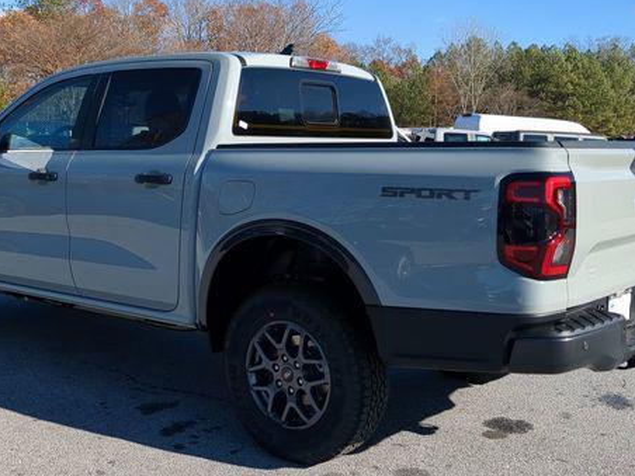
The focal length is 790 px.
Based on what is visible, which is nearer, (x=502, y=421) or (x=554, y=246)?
(x=554, y=246)

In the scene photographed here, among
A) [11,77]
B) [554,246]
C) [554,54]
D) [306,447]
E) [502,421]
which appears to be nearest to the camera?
[554,246]

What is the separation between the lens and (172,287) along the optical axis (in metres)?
4.16

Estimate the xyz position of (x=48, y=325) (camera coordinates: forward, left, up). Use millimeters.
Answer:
(6355, 2181, -706)

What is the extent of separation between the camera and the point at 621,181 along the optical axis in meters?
3.55

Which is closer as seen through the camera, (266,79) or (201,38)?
(266,79)

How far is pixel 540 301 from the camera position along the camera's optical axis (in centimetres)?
316

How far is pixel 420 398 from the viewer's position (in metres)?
4.77

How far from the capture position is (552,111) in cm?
5884

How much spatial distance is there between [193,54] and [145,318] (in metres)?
1.49

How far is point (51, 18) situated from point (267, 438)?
44.2m

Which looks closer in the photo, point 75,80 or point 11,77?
point 75,80

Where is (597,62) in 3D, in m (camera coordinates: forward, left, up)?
(60.62, -21.05, 13.21)

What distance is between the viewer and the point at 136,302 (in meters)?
4.36

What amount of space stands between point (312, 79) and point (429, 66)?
62.4 meters

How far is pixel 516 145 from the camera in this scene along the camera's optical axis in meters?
3.14

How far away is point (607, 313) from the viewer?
355cm

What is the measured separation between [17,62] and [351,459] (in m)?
42.2

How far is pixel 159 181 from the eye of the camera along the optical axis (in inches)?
162

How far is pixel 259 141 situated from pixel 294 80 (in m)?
0.59

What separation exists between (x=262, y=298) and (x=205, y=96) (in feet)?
3.89

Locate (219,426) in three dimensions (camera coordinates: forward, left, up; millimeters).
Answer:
(4253, 526, -1013)

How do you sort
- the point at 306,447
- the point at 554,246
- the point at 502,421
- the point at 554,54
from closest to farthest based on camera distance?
1. the point at 554,246
2. the point at 306,447
3. the point at 502,421
4. the point at 554,54
